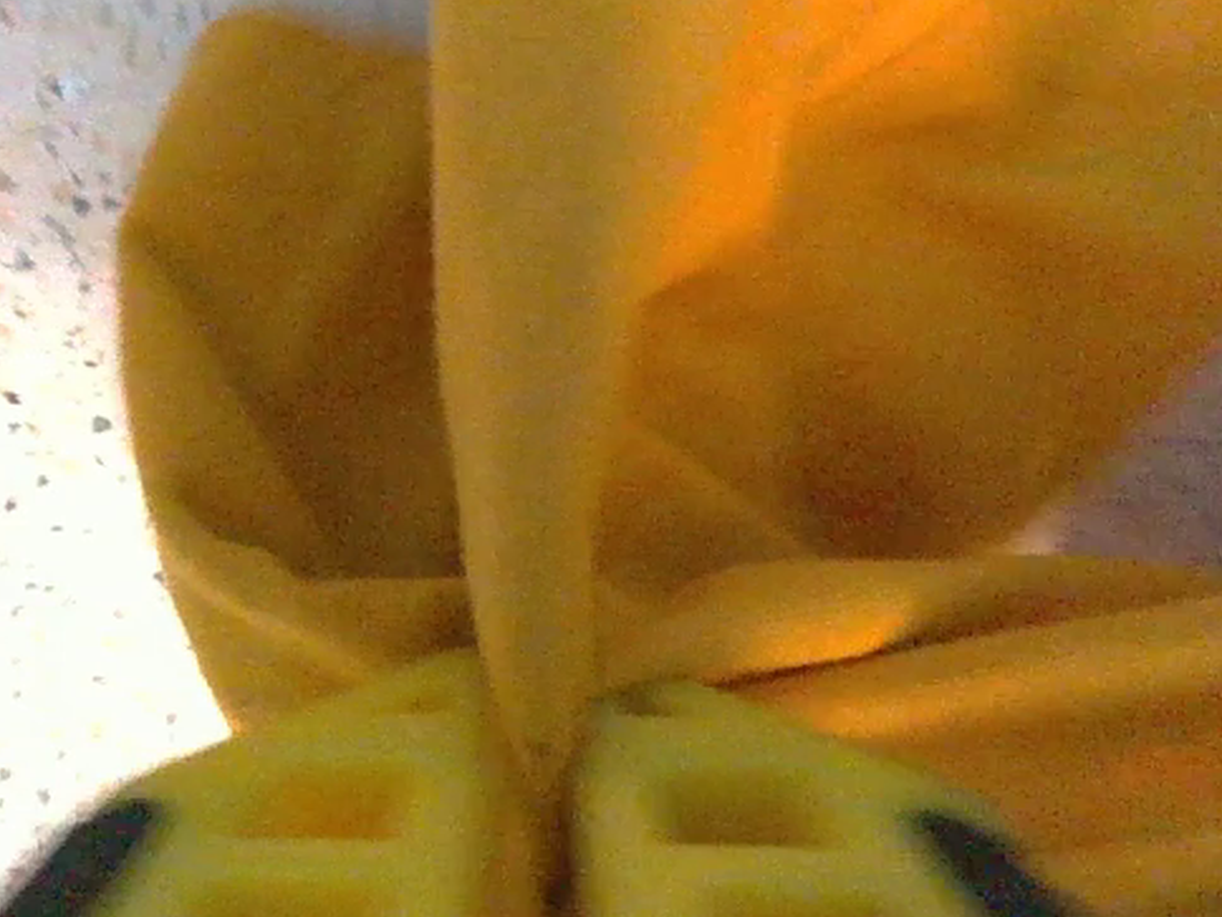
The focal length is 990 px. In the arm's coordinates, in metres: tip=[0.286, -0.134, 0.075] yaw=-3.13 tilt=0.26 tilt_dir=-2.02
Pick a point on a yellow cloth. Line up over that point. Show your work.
Yellow cloth: at (869, 147)
Spot straight below the gripper: (490, 474)
Offset right in the image ≈ 0.057 m
Offset up in the image ≈ 0.048 m
Image right, in the arm's axes = (cos(yaw), sin(yaw)) = (cos(-3.13), sin(-3.13)) = (-1.000, -0.012)
Image up, in the arm's axes = (-sin(yaw), cos(yaw)) = (0.012, -1.000)
Move = offset right * image right + offset up * image up = 0.057 * (-1.000, -0.012) + 0.048 * (0.012, -1.000) = (-0.056, -0.049) m
Goal = tip + move = (0.286, -0.134) + (-0.056, -0.049) = (0.230, -0.183) m
Distance to move = sqrt((-0.056)^2 + (-0.049)^2) = 0.074 m
Already lined up (within 0.02 m)? 0.074 >= 0.02, so no
